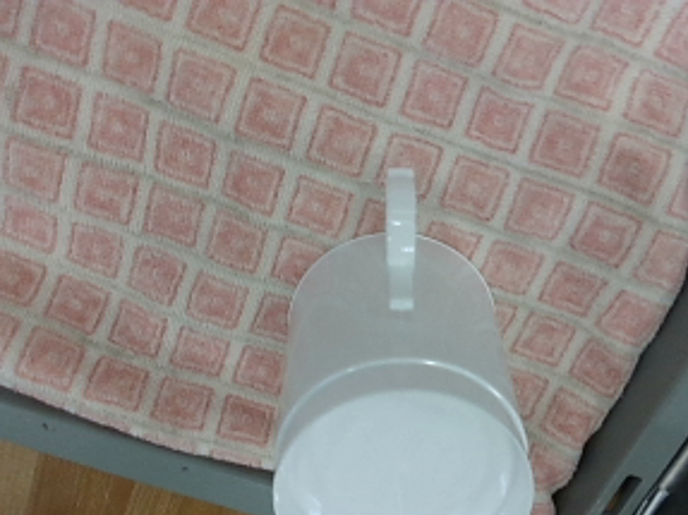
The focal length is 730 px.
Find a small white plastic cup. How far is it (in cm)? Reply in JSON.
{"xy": [403, 475], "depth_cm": 18.8}
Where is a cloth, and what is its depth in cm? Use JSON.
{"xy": [197, 144], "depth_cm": 22.8}
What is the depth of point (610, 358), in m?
0.253
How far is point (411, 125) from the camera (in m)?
0.224
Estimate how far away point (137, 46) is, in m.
0.220
